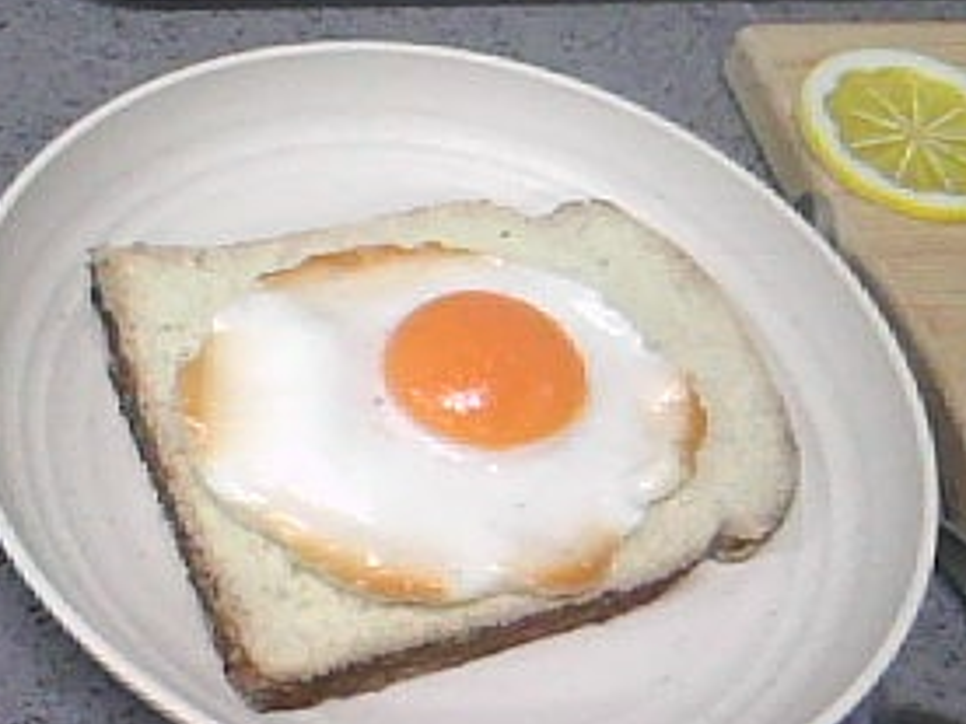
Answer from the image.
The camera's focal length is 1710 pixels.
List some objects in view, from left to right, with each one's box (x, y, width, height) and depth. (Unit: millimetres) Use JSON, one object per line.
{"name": "bread slice", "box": [91, 199, 707, 511], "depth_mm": 308}
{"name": "fried egg", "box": [178, 245, 526, 360], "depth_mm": 333}

